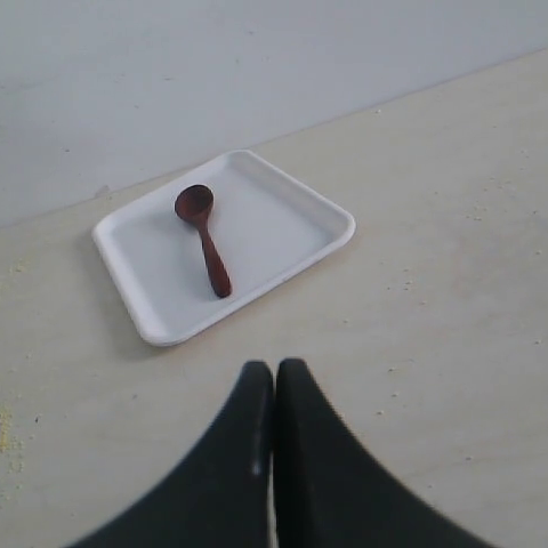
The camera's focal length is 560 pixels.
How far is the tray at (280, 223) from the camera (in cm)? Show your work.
Real size ~ 20.0 cm
Opposite edges: (119, 292), (309, 188)
Apparent size = sqrt((309 - 119)**2 + (292 - 188)**2) = 217 px
Distance = focal length * real size / apparent size = 560 * 20.0 / 217 = 51.6 cm
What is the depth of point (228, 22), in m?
0.599
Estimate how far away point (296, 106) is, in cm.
66.0
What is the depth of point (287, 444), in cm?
8.9
